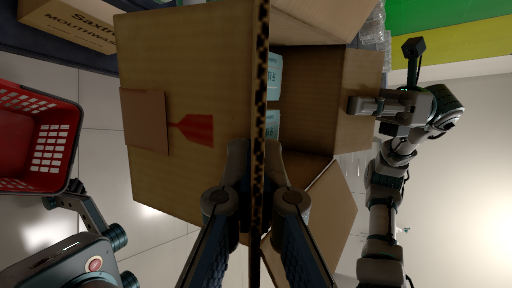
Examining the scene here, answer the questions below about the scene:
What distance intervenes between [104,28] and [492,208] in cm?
391.3

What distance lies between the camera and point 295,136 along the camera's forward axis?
0.388m

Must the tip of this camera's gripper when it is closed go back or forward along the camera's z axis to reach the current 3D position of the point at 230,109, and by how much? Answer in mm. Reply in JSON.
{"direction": "forward", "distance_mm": 27}

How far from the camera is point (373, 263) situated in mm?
563

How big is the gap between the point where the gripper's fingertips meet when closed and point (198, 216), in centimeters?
8.7

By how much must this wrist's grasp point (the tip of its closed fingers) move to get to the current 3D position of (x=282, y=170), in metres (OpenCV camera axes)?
(0.013, -0.002, -0.018)

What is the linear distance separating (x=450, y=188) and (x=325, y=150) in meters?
3.566

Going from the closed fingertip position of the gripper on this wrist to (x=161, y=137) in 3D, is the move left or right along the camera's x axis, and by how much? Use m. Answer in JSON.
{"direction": "left", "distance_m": 0.071}

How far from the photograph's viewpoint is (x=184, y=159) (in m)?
0.194

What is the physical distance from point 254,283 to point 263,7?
0.092 meters

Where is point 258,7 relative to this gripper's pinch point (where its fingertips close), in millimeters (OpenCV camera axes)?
(2, -52, -64)

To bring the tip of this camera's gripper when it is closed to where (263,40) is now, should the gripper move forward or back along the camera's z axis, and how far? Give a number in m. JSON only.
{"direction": "back", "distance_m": 0.062}

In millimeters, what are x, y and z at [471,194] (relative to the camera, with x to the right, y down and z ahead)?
(2485, 582, 3015)

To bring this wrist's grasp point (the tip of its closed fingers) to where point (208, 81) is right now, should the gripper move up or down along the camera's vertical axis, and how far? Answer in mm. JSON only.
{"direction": "up", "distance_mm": 54}

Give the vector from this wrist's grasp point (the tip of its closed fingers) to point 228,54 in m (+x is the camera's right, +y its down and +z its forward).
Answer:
(-0.015, -0.067, 0.019)

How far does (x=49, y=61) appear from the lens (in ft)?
2.881

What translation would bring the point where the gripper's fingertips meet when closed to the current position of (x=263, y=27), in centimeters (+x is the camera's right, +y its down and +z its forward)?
(0.3, -4.7, -6.3)

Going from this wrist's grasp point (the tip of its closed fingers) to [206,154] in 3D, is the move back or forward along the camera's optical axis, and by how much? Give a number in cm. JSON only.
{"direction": "forward", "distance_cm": 4.6}

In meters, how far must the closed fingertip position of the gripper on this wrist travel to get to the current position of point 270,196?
0.032

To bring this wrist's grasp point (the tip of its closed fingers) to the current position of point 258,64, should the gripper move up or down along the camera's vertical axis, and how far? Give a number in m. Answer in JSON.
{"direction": "up", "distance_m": 0.037}
